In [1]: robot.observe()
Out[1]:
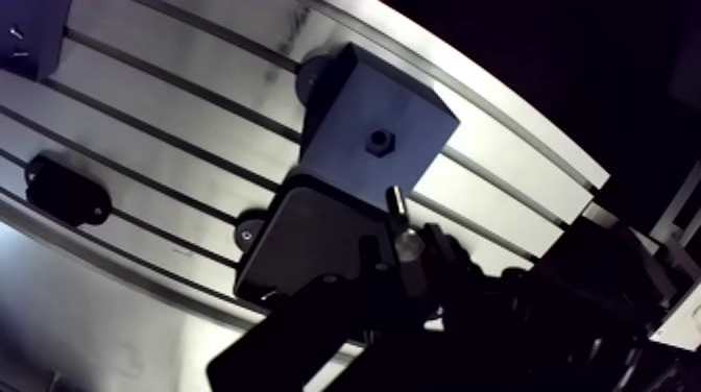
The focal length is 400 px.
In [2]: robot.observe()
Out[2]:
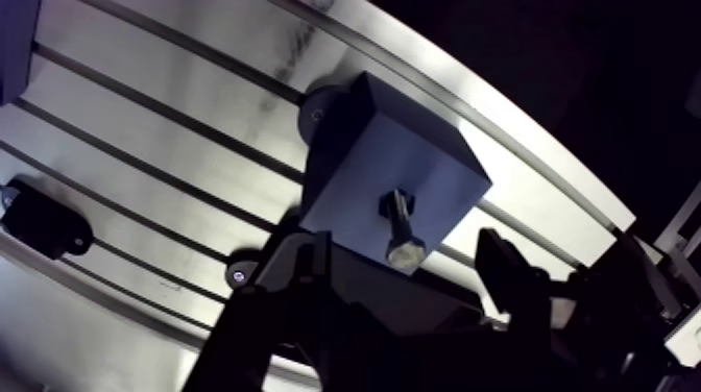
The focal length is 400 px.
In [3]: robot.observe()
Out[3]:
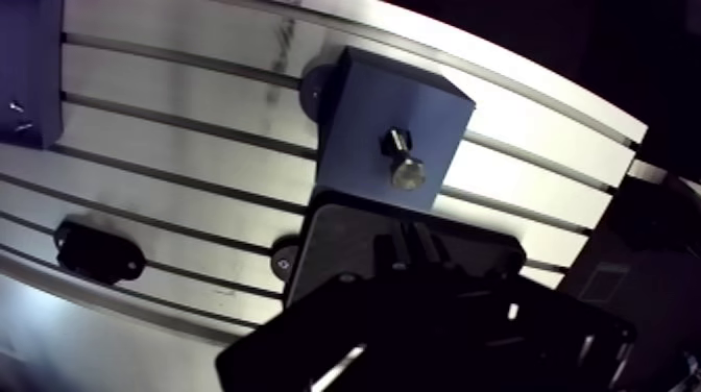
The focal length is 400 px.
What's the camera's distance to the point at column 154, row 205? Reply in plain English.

I'd estimate 32 cm.

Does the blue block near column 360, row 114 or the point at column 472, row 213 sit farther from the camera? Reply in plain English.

The point at column 472, row 213 is deeper.

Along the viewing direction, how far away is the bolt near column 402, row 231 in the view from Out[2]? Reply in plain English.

Maybe 18 cm.

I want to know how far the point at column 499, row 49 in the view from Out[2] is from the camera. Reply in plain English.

Roughly 109 cm from the viewpoint.

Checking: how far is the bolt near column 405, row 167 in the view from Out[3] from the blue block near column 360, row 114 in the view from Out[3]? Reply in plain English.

Approximately 4 cm.

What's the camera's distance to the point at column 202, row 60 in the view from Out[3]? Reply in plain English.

About 27 cm from the camera.

